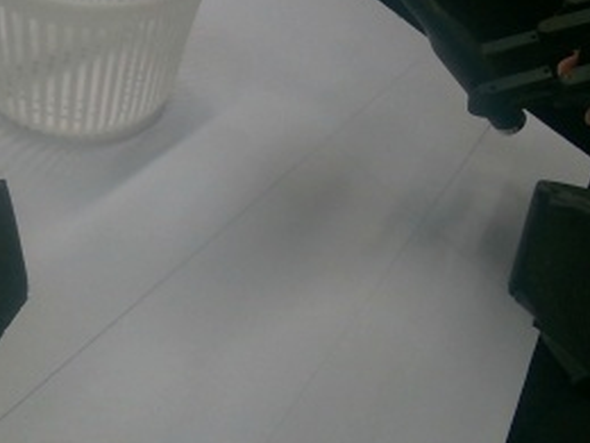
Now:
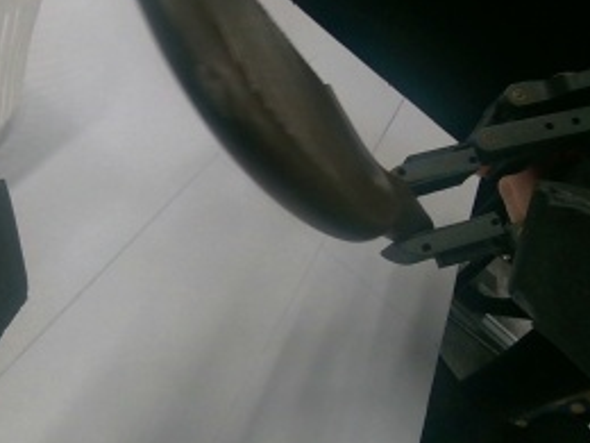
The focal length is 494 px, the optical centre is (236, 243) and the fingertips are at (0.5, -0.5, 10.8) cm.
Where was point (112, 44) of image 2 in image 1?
[242, 51]
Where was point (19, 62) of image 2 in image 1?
[173, 60]
